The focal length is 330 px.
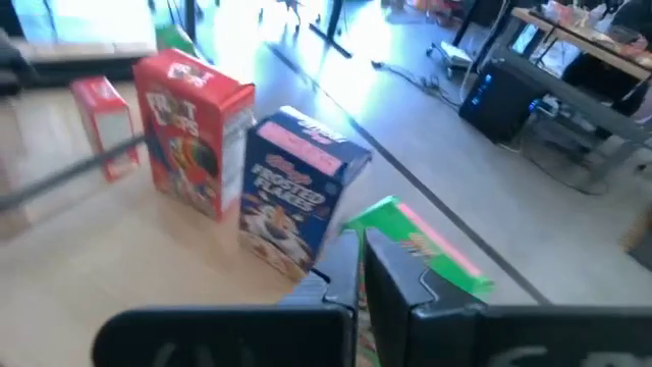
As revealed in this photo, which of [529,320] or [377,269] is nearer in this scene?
[529,320]

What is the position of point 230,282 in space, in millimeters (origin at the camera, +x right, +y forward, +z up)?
(-78, 259, -78)

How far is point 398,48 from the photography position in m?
3.723

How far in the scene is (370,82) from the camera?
9.940 ft

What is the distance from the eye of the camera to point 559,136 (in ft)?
9.679

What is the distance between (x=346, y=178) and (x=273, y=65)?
2834 mm

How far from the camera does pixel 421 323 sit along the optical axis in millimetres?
54

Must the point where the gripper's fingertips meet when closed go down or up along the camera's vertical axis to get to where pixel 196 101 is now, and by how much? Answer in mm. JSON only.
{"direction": "up", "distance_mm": 73}

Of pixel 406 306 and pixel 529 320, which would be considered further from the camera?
pixel 406 306

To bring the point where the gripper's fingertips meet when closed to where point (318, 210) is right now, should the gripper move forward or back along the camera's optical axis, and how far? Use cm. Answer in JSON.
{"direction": "forward", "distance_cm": 10.2}

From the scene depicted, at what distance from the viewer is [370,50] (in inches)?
136.42

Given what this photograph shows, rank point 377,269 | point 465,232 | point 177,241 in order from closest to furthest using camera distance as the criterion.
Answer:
1. point 377,269
2. point 177,241
3. point 465,232

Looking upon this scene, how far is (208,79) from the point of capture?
226 millimetres

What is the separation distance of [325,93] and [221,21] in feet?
4.533

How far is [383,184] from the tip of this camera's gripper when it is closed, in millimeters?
1960

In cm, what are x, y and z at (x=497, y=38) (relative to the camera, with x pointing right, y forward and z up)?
(156.7, 309.1, 136.8)

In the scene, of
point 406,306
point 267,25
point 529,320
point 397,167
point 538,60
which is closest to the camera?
point 529,320

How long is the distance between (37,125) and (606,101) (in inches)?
128.95

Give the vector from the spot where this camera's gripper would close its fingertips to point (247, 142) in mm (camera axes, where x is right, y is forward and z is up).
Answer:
(-64, 101, 45)

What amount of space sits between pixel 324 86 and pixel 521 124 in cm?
170.3

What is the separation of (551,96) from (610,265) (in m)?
1.516

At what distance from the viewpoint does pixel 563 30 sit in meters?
2.379

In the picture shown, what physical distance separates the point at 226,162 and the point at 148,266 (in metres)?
0.100

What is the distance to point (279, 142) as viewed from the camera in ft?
0.658

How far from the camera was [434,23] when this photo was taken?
15.540 ft

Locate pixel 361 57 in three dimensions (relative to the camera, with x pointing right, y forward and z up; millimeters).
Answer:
(304, 3338, 1273)

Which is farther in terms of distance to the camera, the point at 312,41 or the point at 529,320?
the point at 312,41
